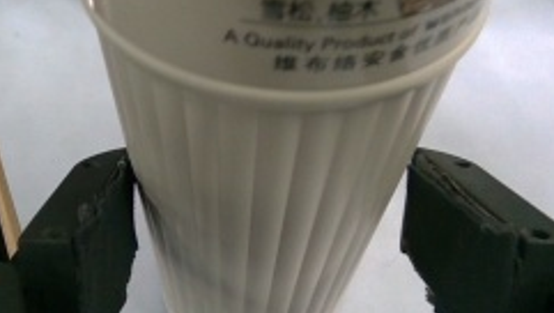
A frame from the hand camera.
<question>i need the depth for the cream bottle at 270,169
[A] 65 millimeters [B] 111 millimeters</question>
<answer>[A]</answer>
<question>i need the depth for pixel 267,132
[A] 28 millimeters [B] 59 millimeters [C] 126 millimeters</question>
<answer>[B]</answer>
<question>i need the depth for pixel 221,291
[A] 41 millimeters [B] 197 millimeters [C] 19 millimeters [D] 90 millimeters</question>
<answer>[D]</answer>
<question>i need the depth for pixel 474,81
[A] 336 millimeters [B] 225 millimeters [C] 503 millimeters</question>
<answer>[B]</answer>
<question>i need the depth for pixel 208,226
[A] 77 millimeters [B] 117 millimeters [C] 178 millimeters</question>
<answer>[A]</answer>
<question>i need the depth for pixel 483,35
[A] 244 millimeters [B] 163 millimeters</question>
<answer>[A]</answer>
